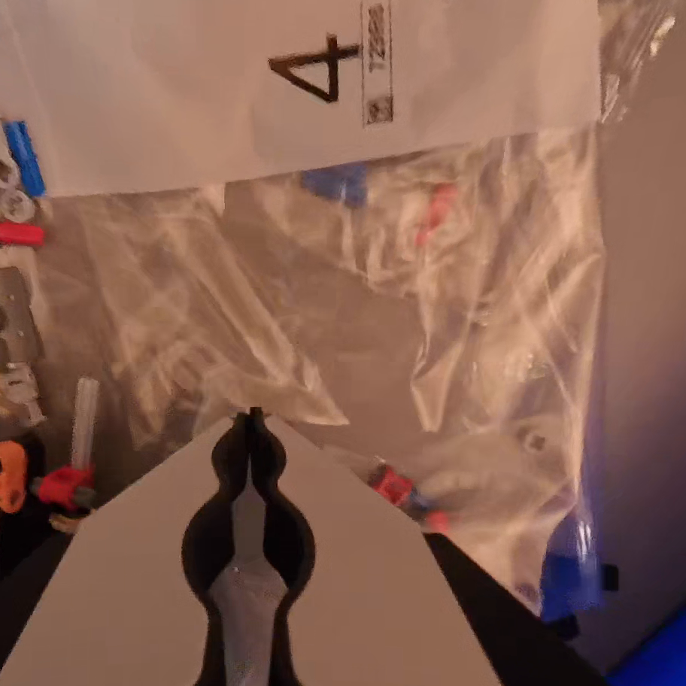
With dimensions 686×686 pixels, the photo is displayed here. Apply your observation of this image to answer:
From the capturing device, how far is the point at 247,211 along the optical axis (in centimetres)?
15.4

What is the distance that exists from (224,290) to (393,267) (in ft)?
0.136

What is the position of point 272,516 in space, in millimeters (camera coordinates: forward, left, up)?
(100, 13, -30)

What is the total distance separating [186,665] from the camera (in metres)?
0.064

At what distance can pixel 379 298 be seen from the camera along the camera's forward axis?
159 mm

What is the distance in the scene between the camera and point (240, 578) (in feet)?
0.523

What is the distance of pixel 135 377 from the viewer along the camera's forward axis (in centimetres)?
15.5

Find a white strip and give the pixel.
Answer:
(153,83)

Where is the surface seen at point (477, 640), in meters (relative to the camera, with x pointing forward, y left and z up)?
(0.074, -0.017, -0.038)

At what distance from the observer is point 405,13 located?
0.483ft

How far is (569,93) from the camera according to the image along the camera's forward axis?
0.144m

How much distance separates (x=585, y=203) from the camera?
169mm
